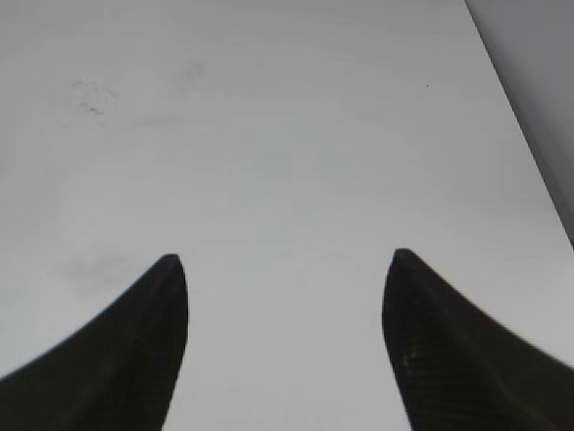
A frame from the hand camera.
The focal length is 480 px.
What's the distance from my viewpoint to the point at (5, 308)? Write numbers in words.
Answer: thirty-two centimetres
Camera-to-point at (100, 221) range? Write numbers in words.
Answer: thirty-six centimetres
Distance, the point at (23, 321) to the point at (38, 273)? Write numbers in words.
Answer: three centimetres
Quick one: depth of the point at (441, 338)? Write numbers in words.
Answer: nine centimetres
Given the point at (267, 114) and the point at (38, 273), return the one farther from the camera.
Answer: the point at (267, 114)
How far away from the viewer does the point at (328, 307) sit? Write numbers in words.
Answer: thirty-four centimetres
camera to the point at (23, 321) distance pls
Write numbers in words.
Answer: thirty-two centimetres
